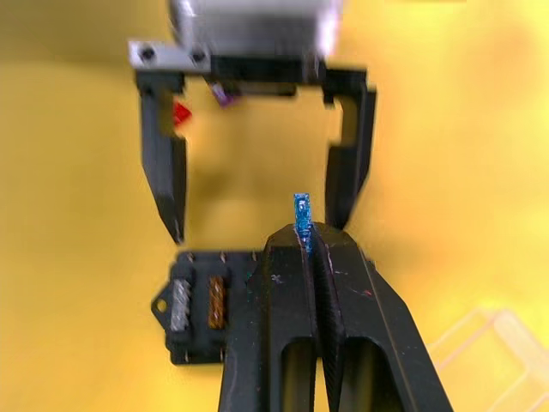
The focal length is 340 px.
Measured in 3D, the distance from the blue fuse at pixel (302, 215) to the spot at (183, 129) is 130 mm.
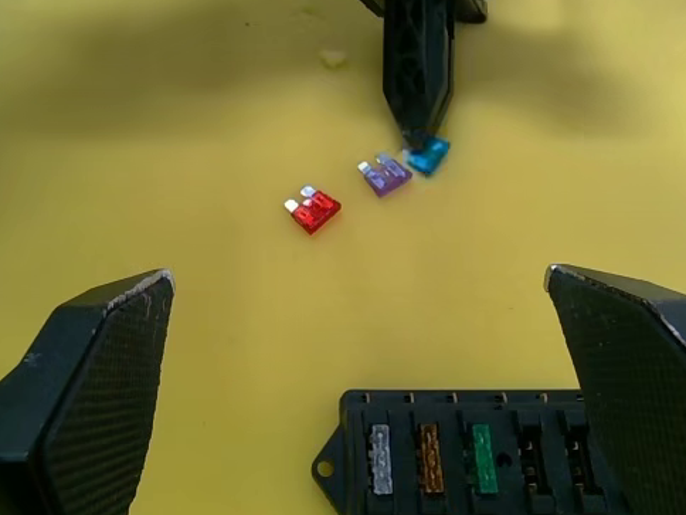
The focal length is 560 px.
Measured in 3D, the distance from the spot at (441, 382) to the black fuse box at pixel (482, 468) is 47 mm.
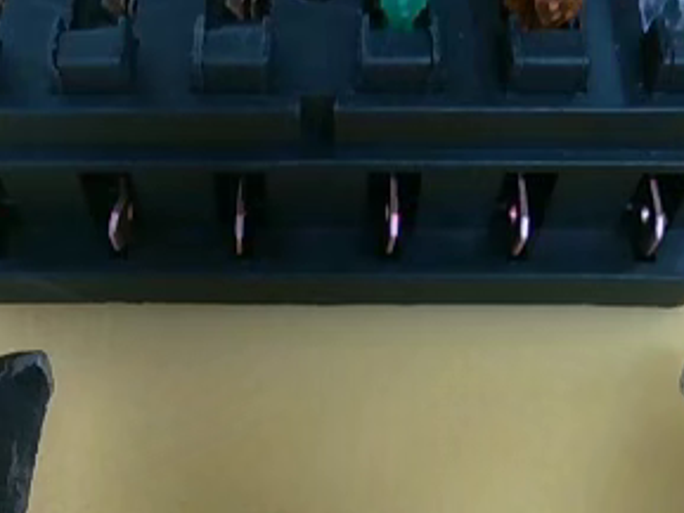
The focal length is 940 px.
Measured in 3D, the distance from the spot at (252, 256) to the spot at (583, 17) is 46 mm.
